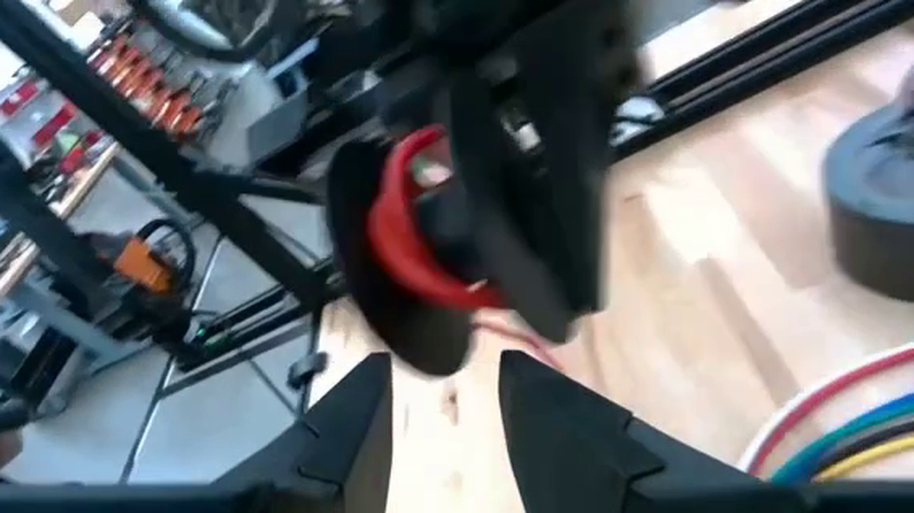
The gap between the jaw tips and the black disc at (869, 162) is about 329 millimetres.
